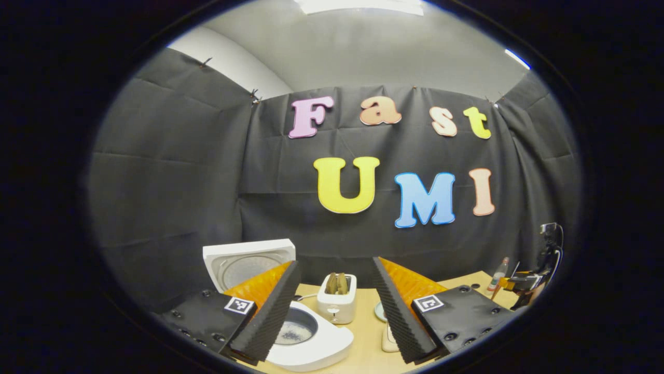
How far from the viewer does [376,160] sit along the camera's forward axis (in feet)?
2.813

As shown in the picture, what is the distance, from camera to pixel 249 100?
3.351 feet

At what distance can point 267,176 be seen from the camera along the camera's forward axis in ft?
3.173

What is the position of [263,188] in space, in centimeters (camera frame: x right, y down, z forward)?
(-43.1, -0.5, 96.3)

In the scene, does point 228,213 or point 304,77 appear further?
point 304,77

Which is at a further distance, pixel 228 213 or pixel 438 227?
pixel 228 213

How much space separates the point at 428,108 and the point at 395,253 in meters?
1.017

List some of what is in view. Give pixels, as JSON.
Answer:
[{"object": "white rice cooker", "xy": [311, 337]}]

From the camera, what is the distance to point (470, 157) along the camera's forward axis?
70.9 cm

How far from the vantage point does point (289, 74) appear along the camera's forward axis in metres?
2.032

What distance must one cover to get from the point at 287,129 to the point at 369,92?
62.5cm

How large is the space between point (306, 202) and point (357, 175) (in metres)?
0.326

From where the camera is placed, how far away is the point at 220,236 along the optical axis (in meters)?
0.795

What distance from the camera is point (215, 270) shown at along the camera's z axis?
29.1 centimetres

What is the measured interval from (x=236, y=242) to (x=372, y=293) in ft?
2.936

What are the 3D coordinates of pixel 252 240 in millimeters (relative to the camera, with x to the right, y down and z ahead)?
(-520, 372, 935)

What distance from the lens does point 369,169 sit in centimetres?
85.9
